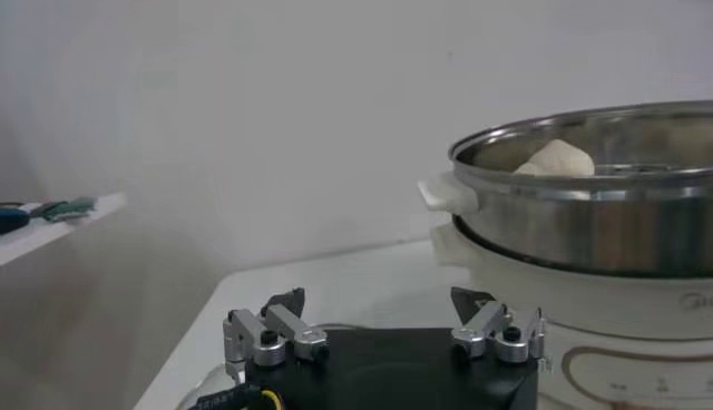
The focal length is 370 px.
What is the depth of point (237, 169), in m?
0.672
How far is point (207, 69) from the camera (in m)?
0.617
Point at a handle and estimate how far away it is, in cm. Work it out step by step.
Pixel: (449, 195)
Edge pixels: (425, 203), (469, 188)
Apparent span = sqrt((469 - 425)^2 + (203 - 188)^2) = 46 px
True span: about 4.1 cm
Depth = focal length * true span / apparent span = 370 * 4.1 / 46 = 33.0 cm
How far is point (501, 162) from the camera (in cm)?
44.8
